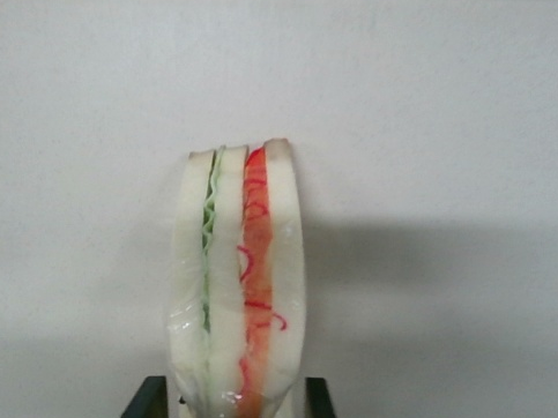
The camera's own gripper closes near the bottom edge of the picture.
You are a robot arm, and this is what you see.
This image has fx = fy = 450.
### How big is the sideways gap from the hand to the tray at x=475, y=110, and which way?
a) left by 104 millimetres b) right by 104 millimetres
b) right by 104 millimetres

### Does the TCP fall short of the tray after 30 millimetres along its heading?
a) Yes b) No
a) Yes

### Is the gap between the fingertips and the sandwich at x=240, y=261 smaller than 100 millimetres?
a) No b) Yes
b) Yes

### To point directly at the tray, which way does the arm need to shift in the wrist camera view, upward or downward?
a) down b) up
b) up

